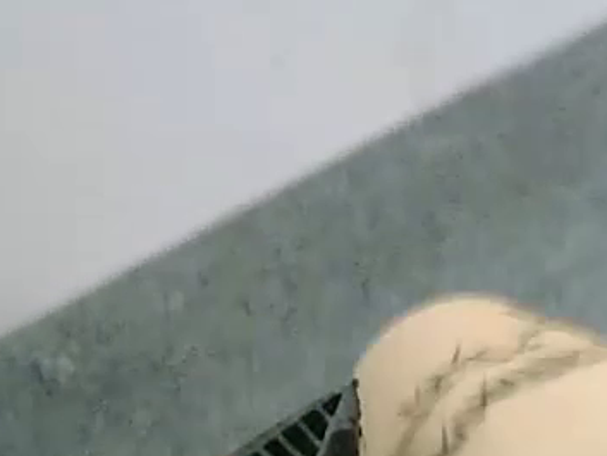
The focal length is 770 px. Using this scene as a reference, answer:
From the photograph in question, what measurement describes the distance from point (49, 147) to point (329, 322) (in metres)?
0.16

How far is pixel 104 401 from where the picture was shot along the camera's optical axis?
1.320ft

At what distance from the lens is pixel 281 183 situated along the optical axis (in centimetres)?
49.3

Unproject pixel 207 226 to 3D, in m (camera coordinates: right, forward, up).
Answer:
(-0.058, 0.479, 0.001)

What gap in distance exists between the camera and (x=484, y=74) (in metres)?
0.55

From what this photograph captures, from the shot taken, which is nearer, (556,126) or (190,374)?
(190,374)

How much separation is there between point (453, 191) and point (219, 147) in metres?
0.14

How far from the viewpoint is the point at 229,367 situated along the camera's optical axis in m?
0.41

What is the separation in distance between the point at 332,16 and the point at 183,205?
13.7 centimetres

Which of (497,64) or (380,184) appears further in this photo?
(497,64)

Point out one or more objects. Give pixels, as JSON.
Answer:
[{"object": "paper cup", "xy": [520, 427]}]

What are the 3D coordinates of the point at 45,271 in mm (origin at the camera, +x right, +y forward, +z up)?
(-137, 432, -24)

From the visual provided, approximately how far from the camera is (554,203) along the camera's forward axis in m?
0.46

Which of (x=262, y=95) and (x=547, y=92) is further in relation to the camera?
(x=547, y=92)

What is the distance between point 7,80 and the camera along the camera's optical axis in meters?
0.37

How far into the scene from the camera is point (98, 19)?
0.38 m

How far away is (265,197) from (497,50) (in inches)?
7.69

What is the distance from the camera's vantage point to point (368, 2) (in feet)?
1.50
